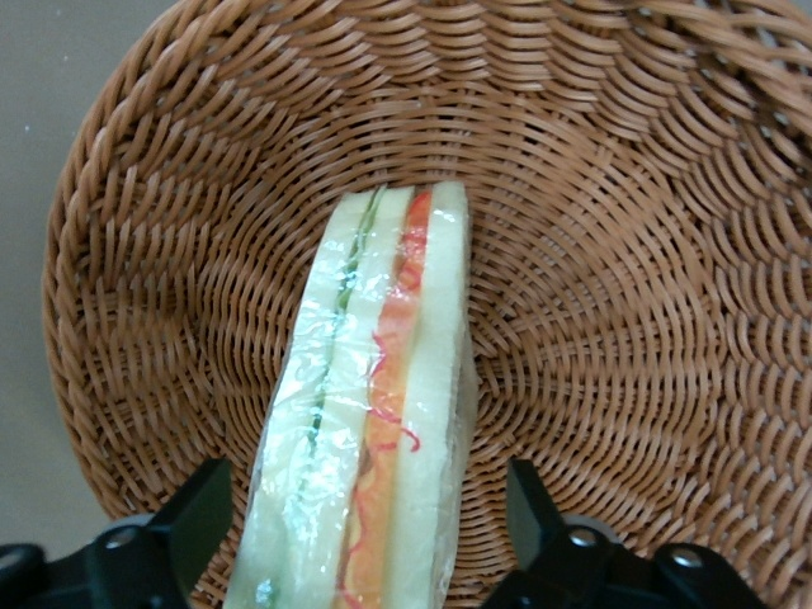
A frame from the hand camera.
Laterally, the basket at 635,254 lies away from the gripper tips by nine centimetres right.
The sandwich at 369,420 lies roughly four centimetres from the fingertips.
